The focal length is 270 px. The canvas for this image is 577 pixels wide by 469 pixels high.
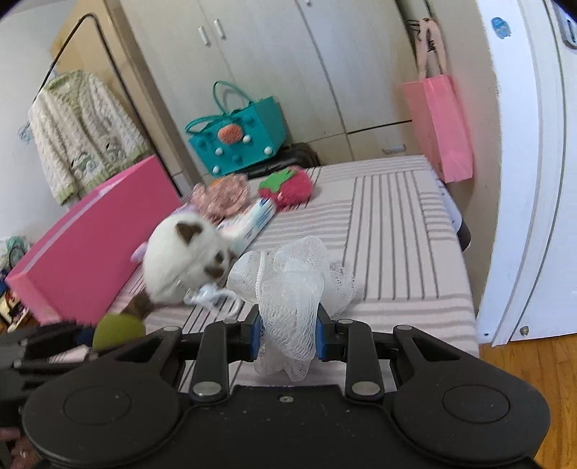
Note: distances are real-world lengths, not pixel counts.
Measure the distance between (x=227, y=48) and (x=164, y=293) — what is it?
1.038m

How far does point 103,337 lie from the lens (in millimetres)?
154

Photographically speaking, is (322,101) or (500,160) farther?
(322,101)

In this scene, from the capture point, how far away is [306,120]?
97.0 centimetres

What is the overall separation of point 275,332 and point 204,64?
1.139 meters

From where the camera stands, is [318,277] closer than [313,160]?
Yes

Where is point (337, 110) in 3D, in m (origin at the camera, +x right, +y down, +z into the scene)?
(0.199, -0.544, 0.921)

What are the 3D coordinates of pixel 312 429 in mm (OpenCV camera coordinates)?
(5, 35, 45)

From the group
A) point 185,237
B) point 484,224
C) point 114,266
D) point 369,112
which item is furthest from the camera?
point 369,112

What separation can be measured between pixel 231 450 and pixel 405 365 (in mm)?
55

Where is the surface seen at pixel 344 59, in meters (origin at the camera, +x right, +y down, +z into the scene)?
(0.215, -0.703, 0.781)

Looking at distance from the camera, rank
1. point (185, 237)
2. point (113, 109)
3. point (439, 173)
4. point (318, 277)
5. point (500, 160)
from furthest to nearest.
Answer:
point (113, 109) → point (439, 173) → point (500, 160) → point (185, 237) → point (318, 277)

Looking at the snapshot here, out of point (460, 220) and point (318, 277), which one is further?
point (460, 220)

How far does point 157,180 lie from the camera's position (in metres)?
0.390

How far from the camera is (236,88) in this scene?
35.47 inches

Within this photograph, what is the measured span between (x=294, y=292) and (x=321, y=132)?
100.1 centimetres

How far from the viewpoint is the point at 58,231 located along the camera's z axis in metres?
0.364

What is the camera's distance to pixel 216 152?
3.012ft

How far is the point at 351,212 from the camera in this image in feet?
0.859

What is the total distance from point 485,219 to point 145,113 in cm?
151.0

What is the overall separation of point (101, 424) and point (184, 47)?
1.238 m

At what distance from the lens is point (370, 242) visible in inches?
8.47

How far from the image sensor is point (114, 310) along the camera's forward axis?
27.1 cm
